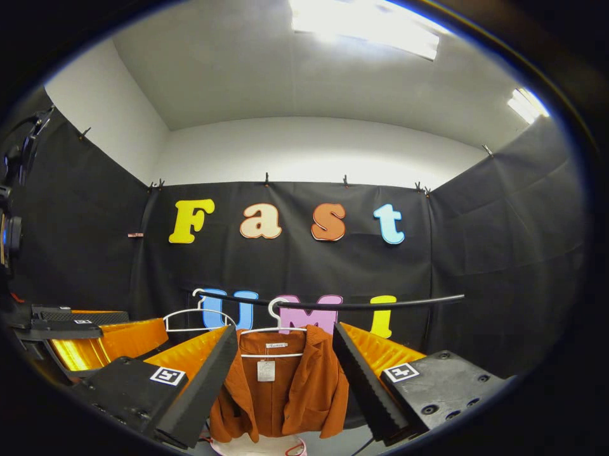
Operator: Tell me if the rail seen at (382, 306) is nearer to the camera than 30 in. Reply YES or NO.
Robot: YES
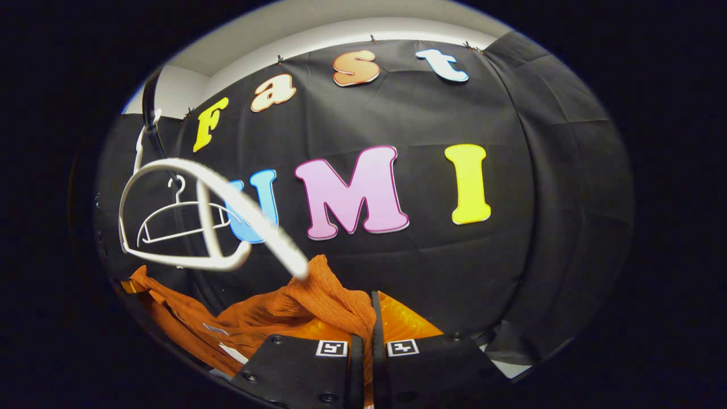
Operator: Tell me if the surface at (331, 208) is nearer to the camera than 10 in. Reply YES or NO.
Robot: NO
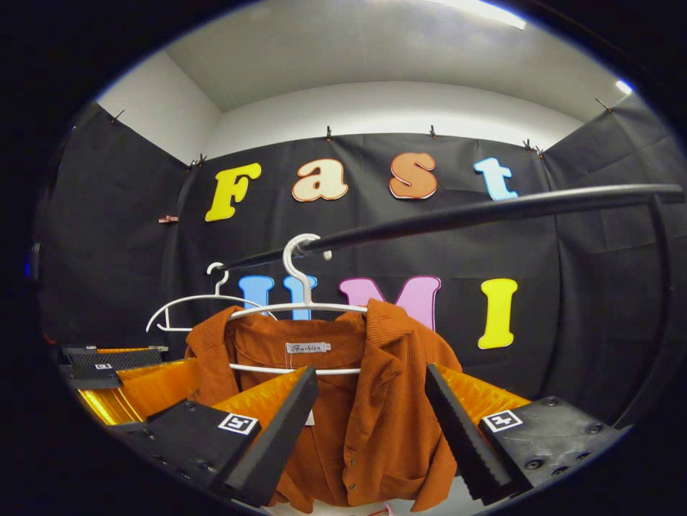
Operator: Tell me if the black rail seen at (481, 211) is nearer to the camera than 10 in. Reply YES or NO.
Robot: YES
